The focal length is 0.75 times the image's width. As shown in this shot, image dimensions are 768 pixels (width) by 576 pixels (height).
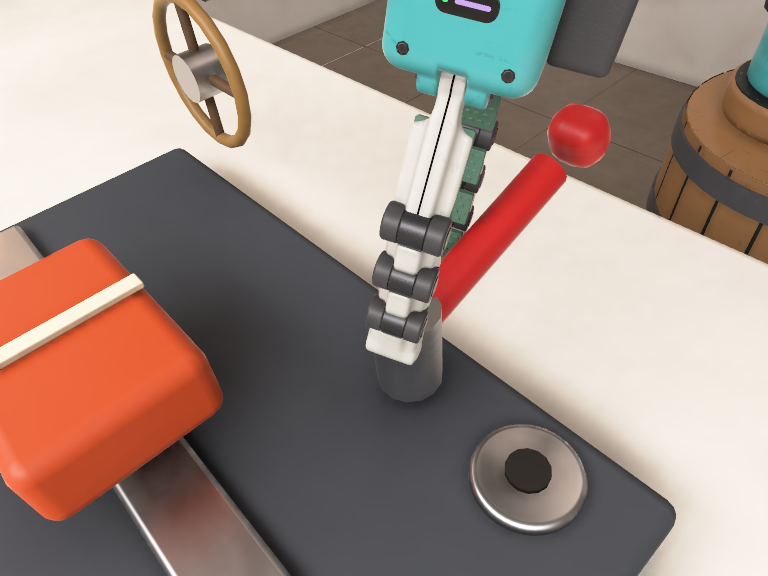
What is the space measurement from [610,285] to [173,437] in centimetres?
30.8

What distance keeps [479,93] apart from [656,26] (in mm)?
2516

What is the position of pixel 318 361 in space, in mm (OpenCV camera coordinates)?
(-38, 43, 342)

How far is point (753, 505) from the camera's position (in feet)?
0.988

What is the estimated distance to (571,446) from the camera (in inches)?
11.48

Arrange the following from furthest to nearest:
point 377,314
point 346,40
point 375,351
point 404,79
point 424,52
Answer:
point 346,40
point 404,79
point 375,351
point 377,314
point 424,52

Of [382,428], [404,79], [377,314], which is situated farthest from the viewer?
[404,79]

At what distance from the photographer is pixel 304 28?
297.6cm

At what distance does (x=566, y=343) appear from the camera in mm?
384

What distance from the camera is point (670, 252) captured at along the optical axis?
0.436m

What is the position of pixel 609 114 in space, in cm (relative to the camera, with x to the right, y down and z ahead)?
(84.7, -65.1, 218.4)

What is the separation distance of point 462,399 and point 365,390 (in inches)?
2.12

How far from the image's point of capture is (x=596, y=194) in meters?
0.492

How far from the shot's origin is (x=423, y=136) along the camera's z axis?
7.90 inches

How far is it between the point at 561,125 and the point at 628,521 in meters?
0.198

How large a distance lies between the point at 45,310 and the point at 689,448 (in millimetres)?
347

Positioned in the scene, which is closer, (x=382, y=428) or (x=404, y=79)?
(x=382, y=428)

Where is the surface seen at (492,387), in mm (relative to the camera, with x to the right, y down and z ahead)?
(60, 55, 320)

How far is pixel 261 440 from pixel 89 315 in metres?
0.106

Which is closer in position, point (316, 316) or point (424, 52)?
point (424, 52)

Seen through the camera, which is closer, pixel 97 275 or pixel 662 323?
pixel 97 275

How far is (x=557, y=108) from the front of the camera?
2.244m

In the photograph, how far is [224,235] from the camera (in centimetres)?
43.1
